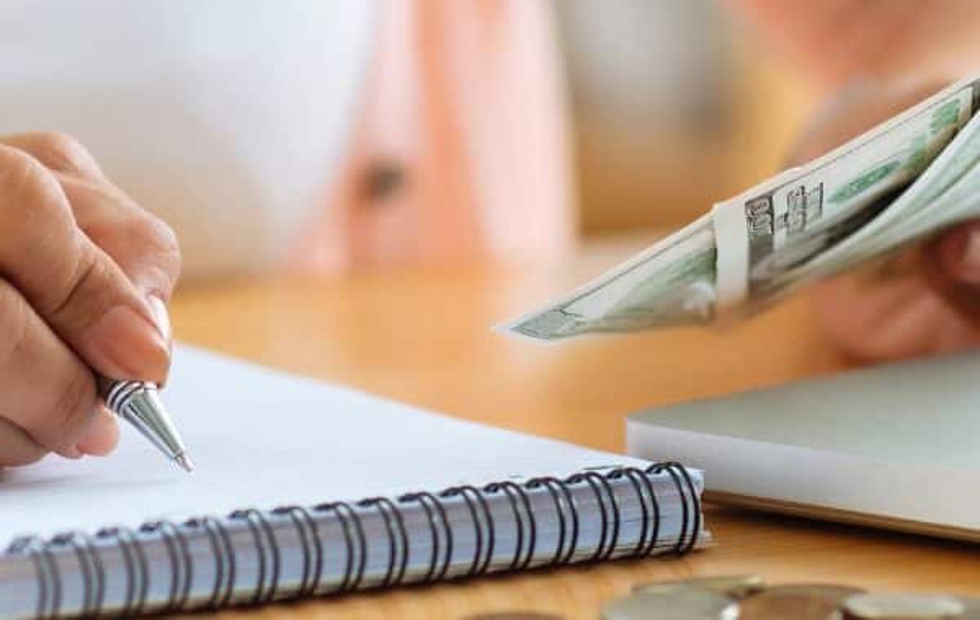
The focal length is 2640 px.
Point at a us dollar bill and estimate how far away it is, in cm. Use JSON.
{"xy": [636, 292], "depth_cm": 59.4}
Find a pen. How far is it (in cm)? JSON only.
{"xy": [146, 415], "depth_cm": 59.8}
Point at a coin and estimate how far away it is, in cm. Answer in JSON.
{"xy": [711, 583], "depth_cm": 52.4}
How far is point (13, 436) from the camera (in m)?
0.60
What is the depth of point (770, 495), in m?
0.59
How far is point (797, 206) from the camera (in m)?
0.59
